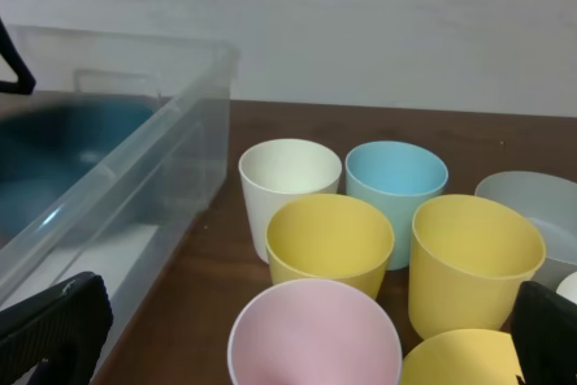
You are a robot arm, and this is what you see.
(1) I need to know which of the pink cup and the container located at column 147, row 64 is closer to the gripper fingertips.
Solution: Pretty sure it's the pink cup.
(2) Am I, at my fingertips, closer than 200 mm to the blue bowl located at column 14, row 164?
Solution: no
